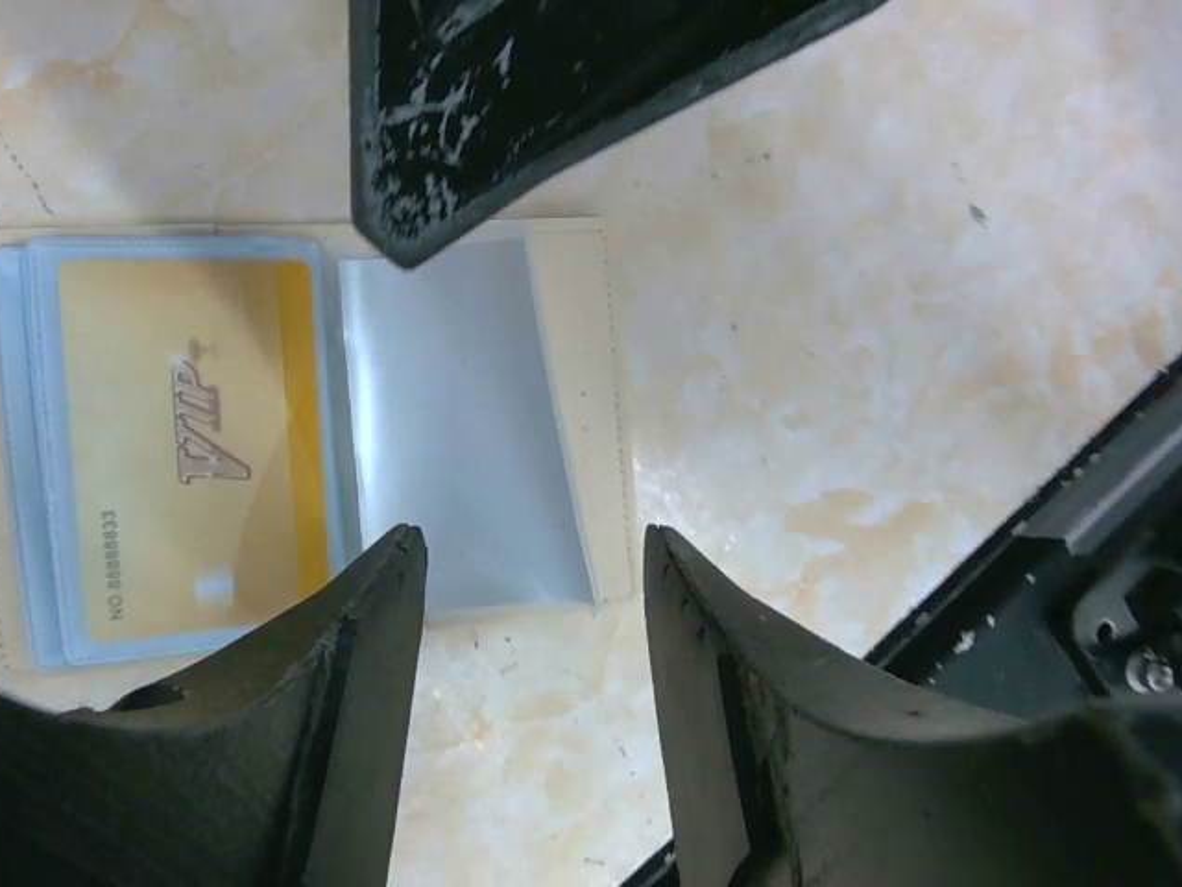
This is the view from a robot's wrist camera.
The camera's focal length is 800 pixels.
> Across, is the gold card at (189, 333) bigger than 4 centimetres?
yes
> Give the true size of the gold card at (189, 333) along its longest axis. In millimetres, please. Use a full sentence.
In real life, the gold card at (189, 333) is about 85 millimetres long.
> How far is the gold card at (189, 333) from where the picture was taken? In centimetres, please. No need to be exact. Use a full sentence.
The z-distance from the camera to the gold card at (189, 333) is 18 centimetres.
